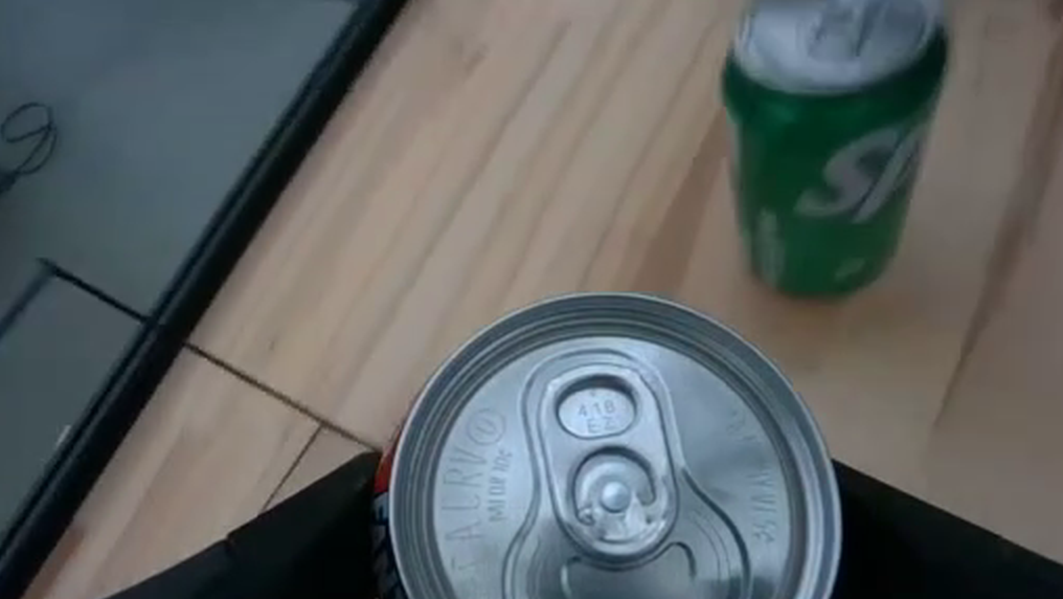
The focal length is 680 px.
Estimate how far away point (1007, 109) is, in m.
0.302
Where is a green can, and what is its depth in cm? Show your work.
Position in the image: (840, 55)
Edge pixels: (733, 143), (921, 143)
Size in the image = 921 - 733 = 188 px
Real size ≈ 5.7 cm
Distance from the camera = focal length * real size / size in the image = 680 * 5.7 / 188 = 20.6 cm
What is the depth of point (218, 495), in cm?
36.4
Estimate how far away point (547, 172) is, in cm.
37.8
